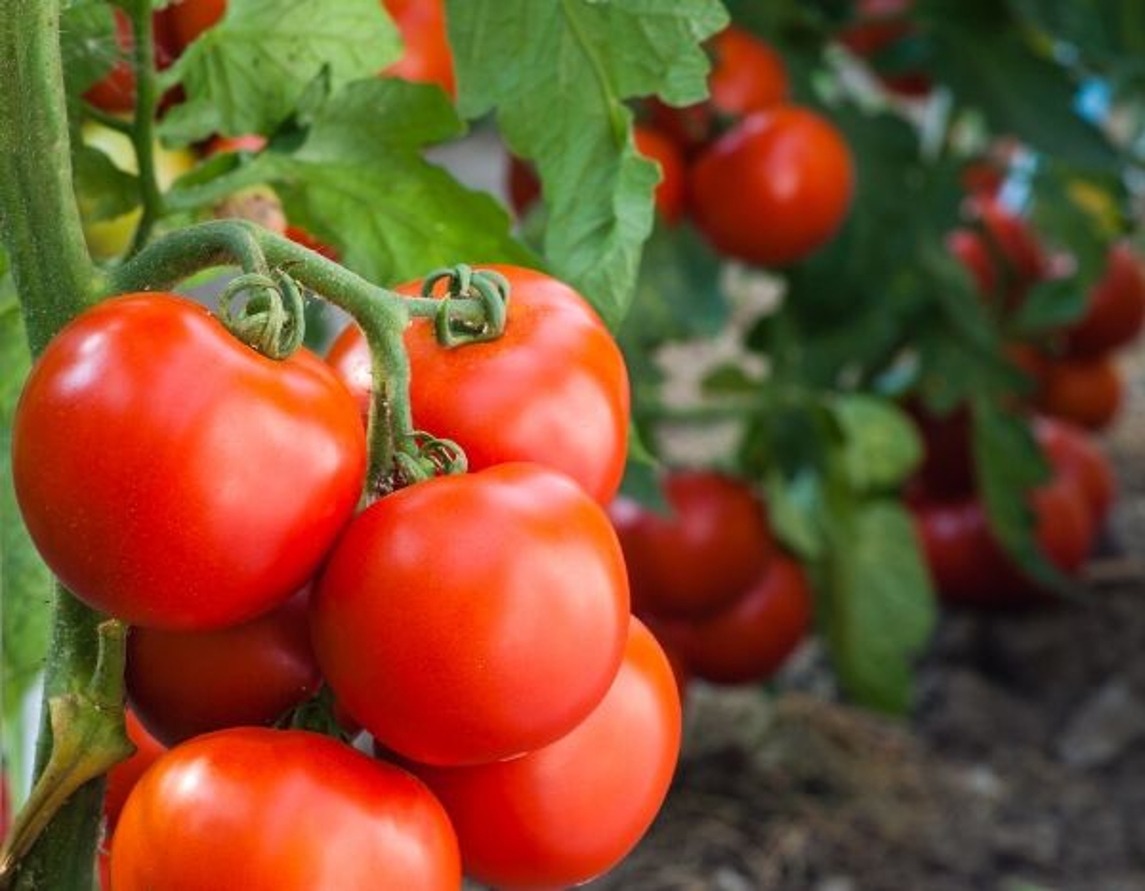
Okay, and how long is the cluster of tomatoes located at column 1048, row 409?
24.0 cm.
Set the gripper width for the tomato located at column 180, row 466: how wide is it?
It's about 7.3 cm across.
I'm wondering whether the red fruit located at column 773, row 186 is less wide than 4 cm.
No
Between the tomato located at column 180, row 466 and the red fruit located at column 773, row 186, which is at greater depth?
Farther: the red fruit
